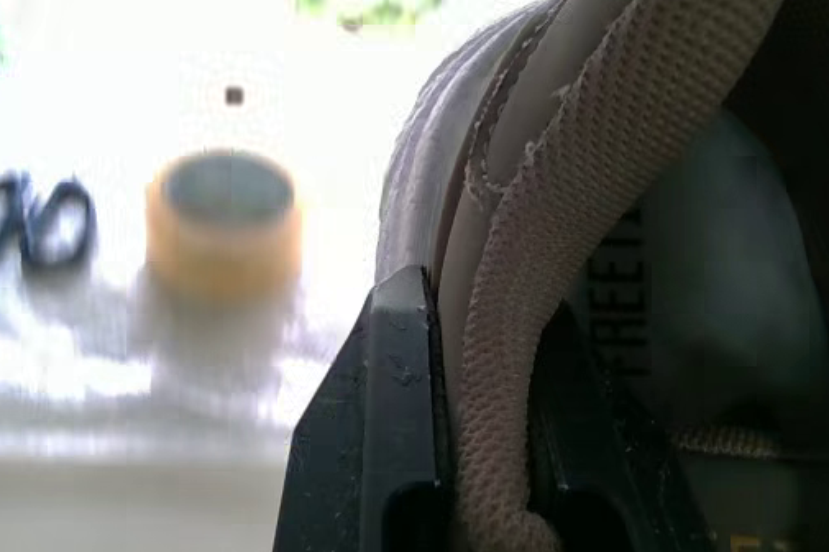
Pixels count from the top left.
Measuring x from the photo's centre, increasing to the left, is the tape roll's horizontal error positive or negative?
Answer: positive
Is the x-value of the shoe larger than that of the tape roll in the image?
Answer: yes
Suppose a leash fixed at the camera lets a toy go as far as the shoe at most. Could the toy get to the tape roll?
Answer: no
